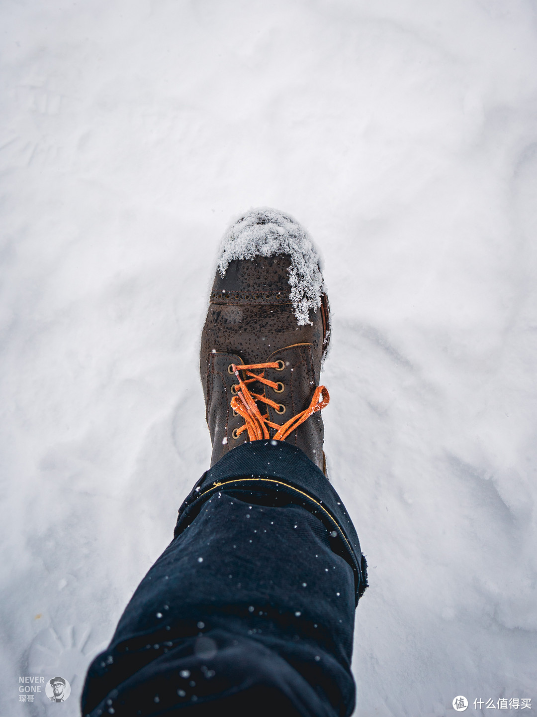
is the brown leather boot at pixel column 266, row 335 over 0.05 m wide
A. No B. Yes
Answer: B
